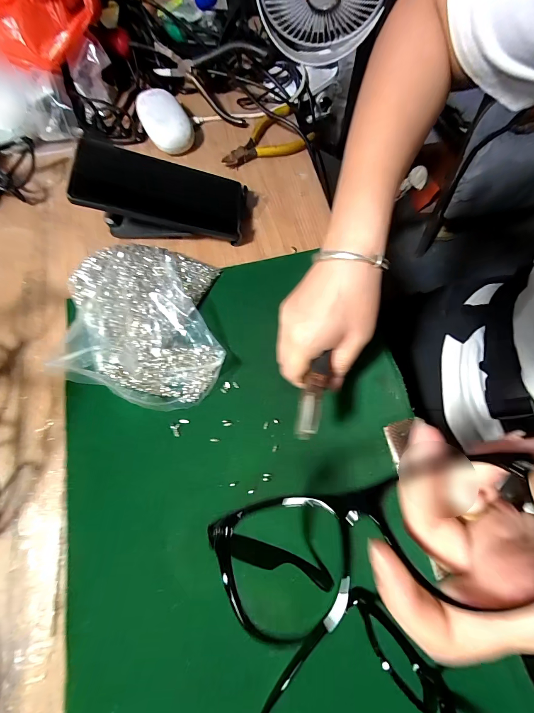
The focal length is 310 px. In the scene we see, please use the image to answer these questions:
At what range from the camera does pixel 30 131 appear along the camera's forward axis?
1.283 ft

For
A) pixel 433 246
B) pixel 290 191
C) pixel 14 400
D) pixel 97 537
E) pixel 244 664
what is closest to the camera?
pixel 244 664

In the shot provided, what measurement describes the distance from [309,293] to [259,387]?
11.1 cm

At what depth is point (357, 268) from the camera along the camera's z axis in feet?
0.682

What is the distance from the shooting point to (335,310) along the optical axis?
8.20 inches

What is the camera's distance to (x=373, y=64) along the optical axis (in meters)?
0.236

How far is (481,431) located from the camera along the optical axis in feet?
0.948

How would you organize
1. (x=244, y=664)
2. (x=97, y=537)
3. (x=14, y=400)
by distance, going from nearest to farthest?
(x=244, y=664) < (x=97, y=537) < (x=14, y=400)

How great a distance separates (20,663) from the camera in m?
0.231

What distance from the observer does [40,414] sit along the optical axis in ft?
0.959

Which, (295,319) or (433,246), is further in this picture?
(433,246)

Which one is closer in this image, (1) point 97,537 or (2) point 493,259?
(1) point 97,537

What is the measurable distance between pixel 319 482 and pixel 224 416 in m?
0.102

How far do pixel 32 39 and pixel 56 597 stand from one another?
23.23 inches

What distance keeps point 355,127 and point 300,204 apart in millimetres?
128

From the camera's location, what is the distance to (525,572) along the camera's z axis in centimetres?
11.5

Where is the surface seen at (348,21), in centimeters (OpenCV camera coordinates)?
(10.4, -42.8, 39.3)

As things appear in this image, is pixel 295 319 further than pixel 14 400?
No

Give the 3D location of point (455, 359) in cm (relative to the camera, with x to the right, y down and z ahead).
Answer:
(19.9, 0.3, 32.4)

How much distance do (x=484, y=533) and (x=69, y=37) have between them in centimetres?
61.1

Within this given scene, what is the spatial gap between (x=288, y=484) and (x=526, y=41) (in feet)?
1.084

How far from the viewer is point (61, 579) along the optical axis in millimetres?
249

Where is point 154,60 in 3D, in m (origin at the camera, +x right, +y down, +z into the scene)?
(-0.155, -0.405, 0.420)
